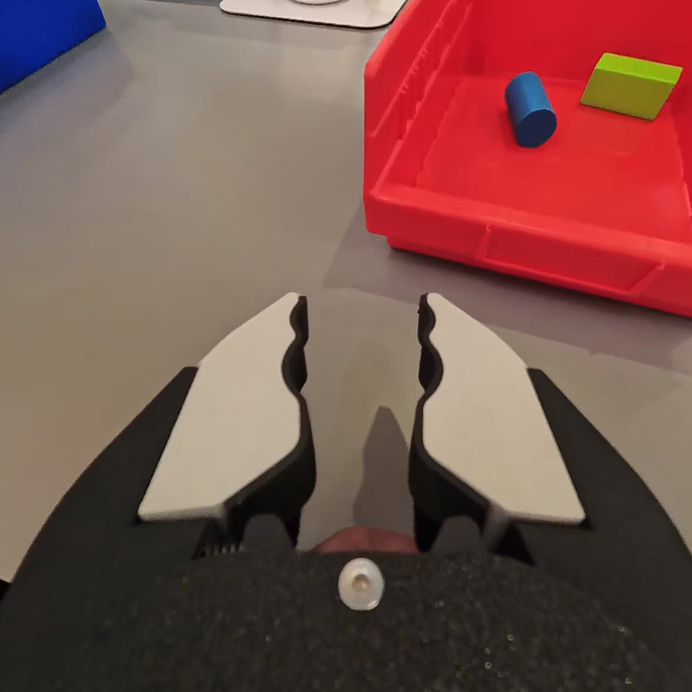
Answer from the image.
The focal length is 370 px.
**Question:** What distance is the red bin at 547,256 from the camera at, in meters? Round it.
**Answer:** 0.18 meters

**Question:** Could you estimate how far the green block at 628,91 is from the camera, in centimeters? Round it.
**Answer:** 28 centimeters

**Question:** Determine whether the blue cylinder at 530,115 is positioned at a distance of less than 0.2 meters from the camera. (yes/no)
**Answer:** no

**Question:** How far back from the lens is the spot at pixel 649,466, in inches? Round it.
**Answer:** 6 inches

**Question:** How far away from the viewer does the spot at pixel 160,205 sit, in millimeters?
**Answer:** 272 millimeters

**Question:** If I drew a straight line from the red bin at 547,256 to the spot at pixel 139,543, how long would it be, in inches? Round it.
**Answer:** 7 inches

